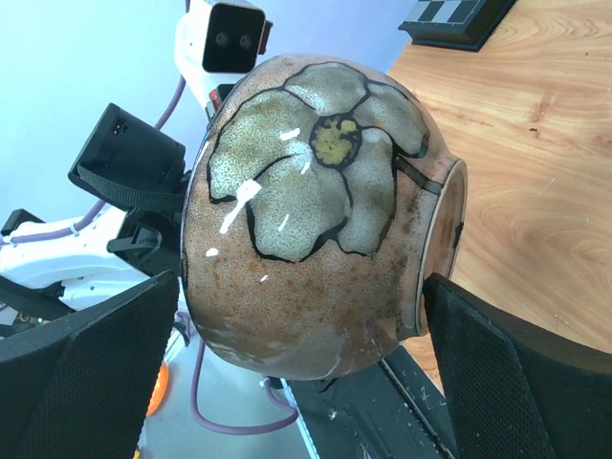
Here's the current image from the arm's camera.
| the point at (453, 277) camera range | 0.417 metres |
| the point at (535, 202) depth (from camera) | 0.384 metres |
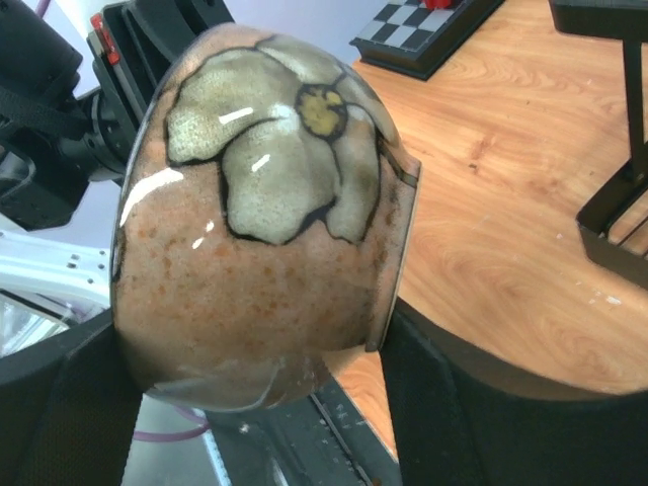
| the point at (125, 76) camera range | 0.186 metres |
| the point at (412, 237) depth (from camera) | 0.480 metres |
